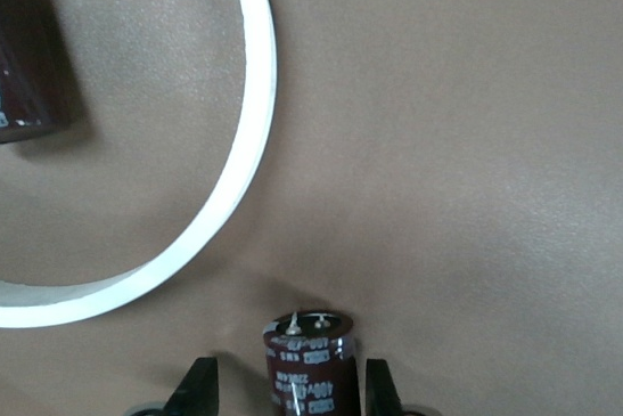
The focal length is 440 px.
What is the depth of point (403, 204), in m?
0.15
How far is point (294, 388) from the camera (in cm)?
13.8
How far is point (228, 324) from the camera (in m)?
0.16
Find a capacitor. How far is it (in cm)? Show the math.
Location: (310, 344)
Edges: (271, 397), (358, 388)
Apparent span = sqrt((358 - 271)**2 + (397 - 388)**2) = 87 px
Physical span ~ 2.8 cm
Depth = focal length * physical span / apparent span = 440 * 2.8 / 87 = 14.2 cm
